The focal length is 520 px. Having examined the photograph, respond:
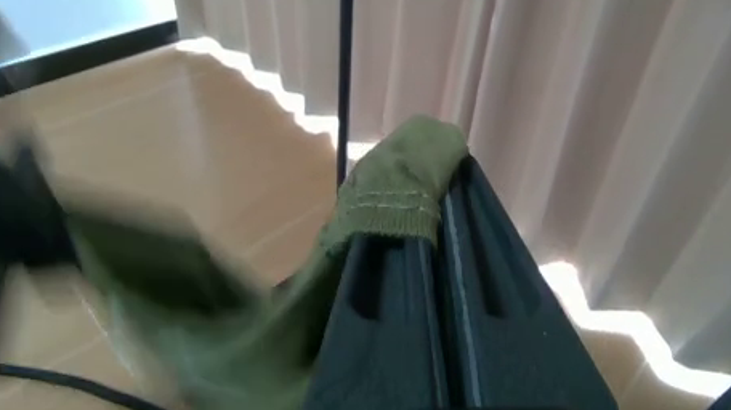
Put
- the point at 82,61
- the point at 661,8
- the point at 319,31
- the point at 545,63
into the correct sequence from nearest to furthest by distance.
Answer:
the point at 661,8, the point at 545,63, the point at 319,31, the point at 82,61

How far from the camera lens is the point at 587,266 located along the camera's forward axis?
1.084 metres

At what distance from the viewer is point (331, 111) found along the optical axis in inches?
54.60

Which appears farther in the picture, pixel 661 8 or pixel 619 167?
pixel 619 167

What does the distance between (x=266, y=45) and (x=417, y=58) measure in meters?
0.524

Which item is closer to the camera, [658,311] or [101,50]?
[658,311]

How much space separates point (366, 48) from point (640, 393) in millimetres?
870

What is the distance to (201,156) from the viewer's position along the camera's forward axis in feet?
4.644

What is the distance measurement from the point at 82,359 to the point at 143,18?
4.367 feet

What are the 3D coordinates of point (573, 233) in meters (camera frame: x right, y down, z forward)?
(0.421, 0.056, 1.057)

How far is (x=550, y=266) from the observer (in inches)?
44.49

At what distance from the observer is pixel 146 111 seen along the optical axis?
1.562m

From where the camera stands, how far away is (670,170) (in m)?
0.850

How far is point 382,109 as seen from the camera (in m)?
1.205

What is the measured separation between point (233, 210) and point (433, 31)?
24.91 inches

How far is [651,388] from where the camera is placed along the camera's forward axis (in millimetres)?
951

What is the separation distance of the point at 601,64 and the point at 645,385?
58.7cm

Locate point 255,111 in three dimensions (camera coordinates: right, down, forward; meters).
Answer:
(-0.317, -0.273, 1.527)

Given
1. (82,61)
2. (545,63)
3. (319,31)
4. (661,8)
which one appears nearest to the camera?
(661,8)

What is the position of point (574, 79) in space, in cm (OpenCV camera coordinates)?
(35.0, -21.1, 85.7)

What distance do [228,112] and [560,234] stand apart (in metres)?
0.972

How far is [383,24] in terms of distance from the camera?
106.5cm
